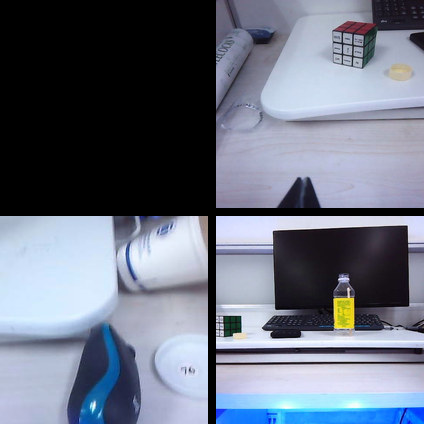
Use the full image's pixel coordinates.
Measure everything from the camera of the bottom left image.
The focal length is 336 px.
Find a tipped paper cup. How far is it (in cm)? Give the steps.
Position in the image: (176, 254)
Endpoints: (169, 218), (179, 285)
Apparent size = √((179 - 169)² + (285 - 218)²) = 68 px
True size ≈ 6.7 cm
Distance from the camera = focal length · true size / apparent size = 336 · 6.7 / 68 = 33.1 cm
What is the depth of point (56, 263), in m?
0.335
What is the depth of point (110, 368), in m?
0.222
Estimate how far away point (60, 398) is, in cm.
27.5
